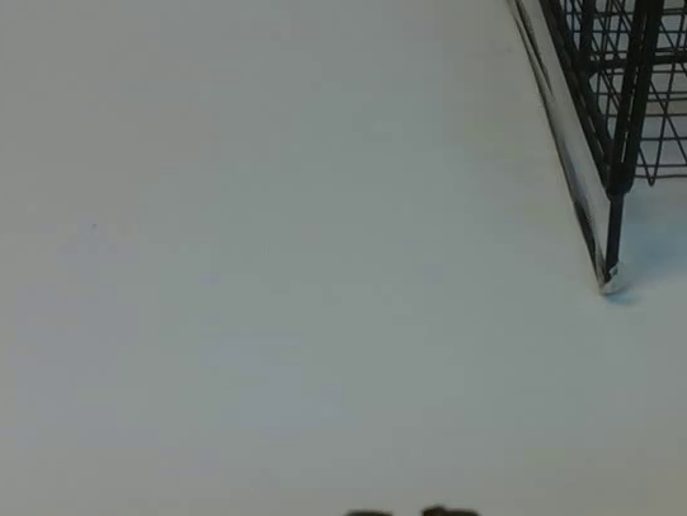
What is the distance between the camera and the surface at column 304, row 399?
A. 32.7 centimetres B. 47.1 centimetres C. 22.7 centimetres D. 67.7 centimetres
A.
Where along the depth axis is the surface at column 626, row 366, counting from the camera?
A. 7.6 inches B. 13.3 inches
B.
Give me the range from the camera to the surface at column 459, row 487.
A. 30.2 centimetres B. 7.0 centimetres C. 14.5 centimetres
A.
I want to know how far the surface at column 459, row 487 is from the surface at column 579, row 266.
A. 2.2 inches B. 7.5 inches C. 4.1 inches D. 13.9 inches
C.
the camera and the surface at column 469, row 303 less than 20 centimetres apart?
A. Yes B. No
B.
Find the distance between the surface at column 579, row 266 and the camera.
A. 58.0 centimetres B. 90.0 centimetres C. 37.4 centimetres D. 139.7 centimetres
C.
